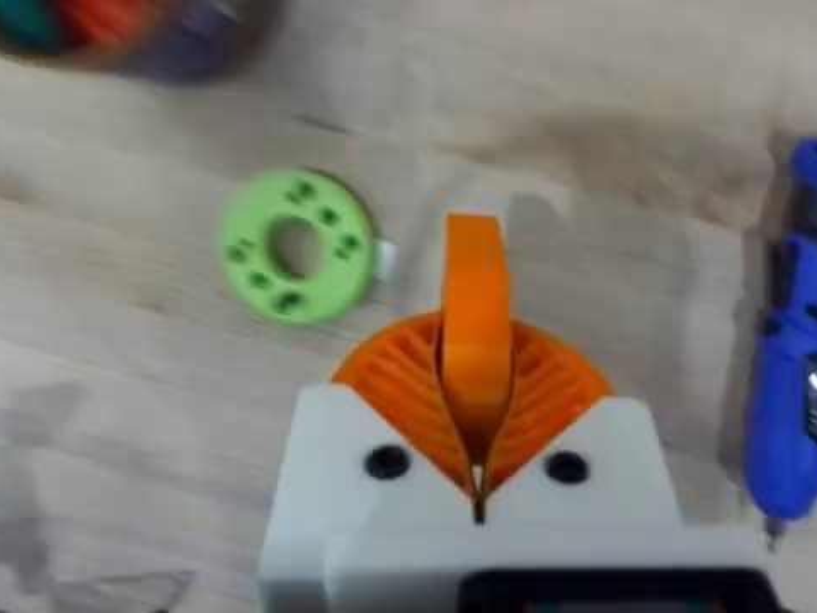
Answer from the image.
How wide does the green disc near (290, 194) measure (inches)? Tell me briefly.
The green disc near (290, 194) has a width of 3.5 inches.
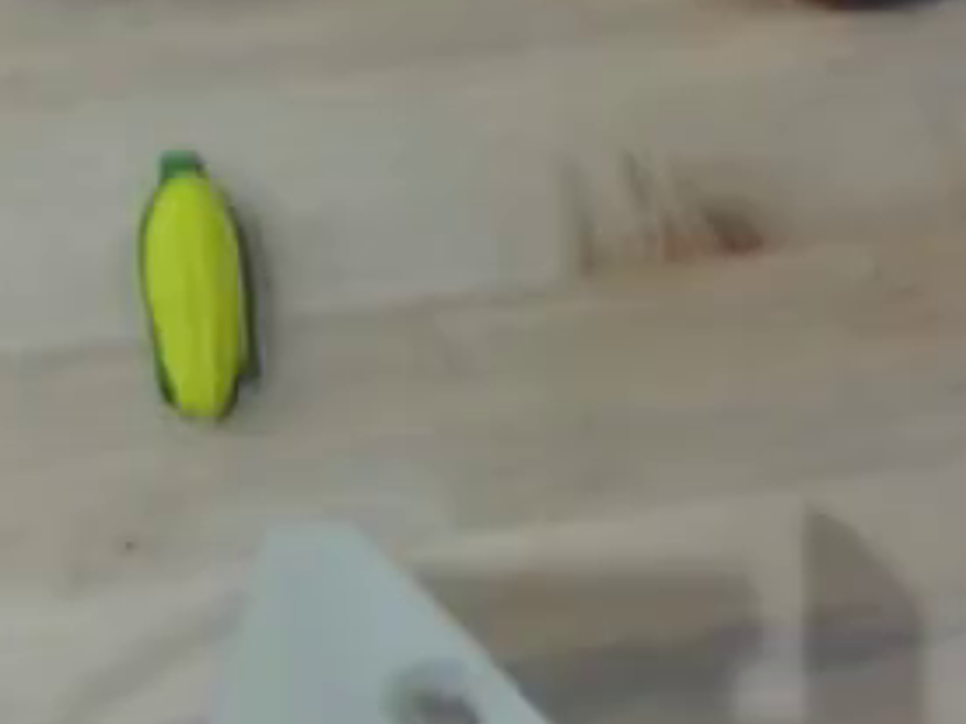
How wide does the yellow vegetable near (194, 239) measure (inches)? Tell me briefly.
The yellow vegetable near (194, 239) has a width of 1.4 inches.
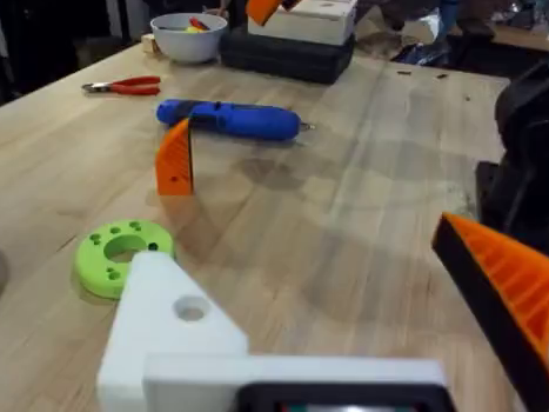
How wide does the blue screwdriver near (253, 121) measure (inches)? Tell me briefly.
The blue screwdriver near (253, 121) has a width of 1.6 inches.
